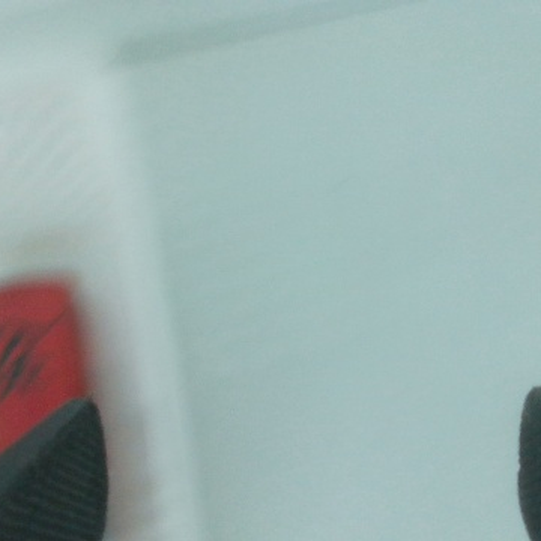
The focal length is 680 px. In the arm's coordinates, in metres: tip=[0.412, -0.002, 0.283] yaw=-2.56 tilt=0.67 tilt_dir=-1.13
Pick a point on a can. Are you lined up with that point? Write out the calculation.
Can: at (29, 368)
Where the gripper would land if it went straight down: (251, 470)
Error right in the image ≈ -0.105 m
Error up in the image ≈ 0.048 m
Image right, in the arm's axes = (cos(yaw), sin(yaw)) = (cos(-2.56), sin(-2.56)) = (-0.836, -0.549)
Image up, in the arm's axes = (-sin(yaw), cos(yaw)) = (0.549, -0.836)
Move = error right · image right + error up · image up = -0.105 · (-0.836, -0.549) + 0.048 · (0.549, -0.836) = (0.114, 0.018) m
New position = tip + move = (0.412, -0.002) + (0.114, 0.018) = (0.526, 0.016) m
Length of the move = √(0.114² + 0.018²) = 0.115 m
Lined up (within 0.02 m)? 0.115 ≥ 0.02, so no
